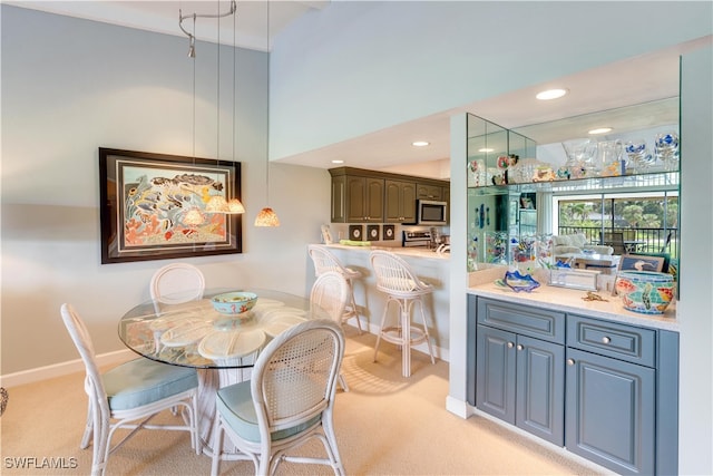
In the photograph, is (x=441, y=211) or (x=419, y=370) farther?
(x=441, y=211)

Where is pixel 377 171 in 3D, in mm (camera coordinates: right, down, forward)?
(303, -984, 5020)

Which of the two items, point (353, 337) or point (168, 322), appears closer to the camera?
point (168, 322)

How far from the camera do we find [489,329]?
2.31m

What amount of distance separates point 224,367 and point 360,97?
229cm

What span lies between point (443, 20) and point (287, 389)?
2388mm

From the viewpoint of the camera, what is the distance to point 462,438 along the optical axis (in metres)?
2.18

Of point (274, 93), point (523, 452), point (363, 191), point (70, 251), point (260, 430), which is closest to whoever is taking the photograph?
point (260, 430)

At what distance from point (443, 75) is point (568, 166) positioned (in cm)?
100

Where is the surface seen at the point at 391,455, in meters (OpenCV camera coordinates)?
(0.21, 1.29, 2.03)

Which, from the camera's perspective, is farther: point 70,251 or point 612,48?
point 70,251

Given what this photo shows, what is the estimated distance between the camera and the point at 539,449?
81.5 inches

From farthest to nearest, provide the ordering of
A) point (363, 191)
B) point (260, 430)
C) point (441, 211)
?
1. point (441, 211)
2. point (363, 191)
3. point (260, 430)

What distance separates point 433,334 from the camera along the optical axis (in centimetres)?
349

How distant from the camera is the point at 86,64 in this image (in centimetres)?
304

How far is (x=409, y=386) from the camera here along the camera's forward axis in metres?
2.86

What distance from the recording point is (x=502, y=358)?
7.36ft

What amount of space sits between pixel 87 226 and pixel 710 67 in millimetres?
4331

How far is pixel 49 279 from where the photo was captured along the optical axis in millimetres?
2971

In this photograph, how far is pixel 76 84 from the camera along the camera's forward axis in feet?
9.84

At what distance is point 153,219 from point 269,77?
2092 mm

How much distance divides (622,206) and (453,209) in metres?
1.08

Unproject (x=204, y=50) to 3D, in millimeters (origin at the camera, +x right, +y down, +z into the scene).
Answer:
(-1614, -1987, 3621)
